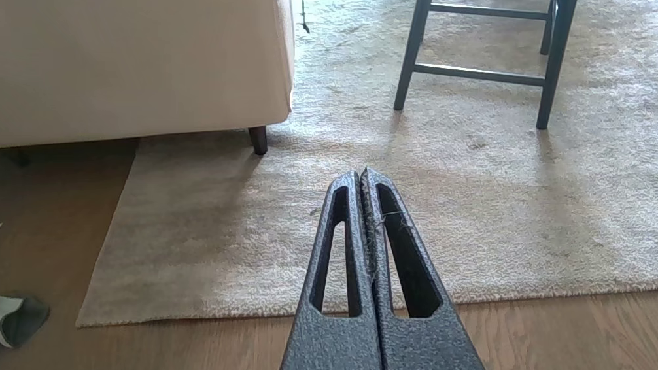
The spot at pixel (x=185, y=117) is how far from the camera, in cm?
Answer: ~91cm
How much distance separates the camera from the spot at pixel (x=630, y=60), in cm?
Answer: ~125cm
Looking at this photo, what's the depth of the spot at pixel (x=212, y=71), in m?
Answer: ~0.83m
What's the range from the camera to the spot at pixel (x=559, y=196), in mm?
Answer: ~930mm
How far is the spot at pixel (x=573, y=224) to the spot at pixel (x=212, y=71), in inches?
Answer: ~31in
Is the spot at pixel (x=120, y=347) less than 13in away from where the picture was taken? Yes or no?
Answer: No
